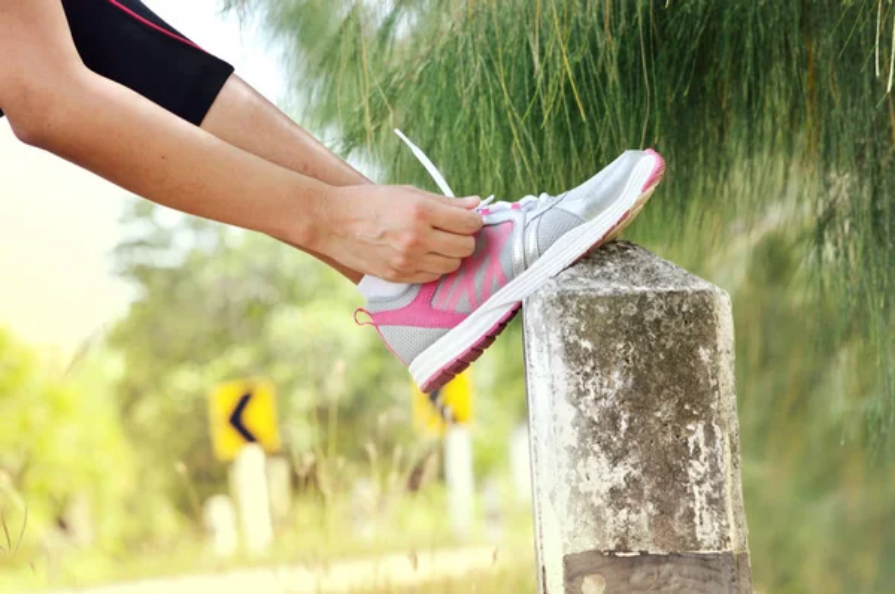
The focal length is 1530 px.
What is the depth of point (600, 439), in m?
1.03
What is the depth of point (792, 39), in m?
1.41
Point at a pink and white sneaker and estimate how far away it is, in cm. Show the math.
Location: (507, 266)
Edges: (391, 349), (657, 152)
Size in the image = √((657 - 391)² + (349 - 152)²) = 331 px
Physical size ≈ 26.2 cm
Depth = focal length × physical size / size in the image = 1530 × 26.2 / 331 = 121.1 cm
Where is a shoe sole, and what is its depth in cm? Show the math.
Location: (533, 278)
Edges: (416, 382), (664, 164)
Size in the image = √((664 - 416)² + (382 - 164)²) = 330 px
Physical size ≈ 25.8 cm
Depth = focal length × physical size / size in the image = 1530 × 25.8 / 330 = 119.6 cm
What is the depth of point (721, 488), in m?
1.03
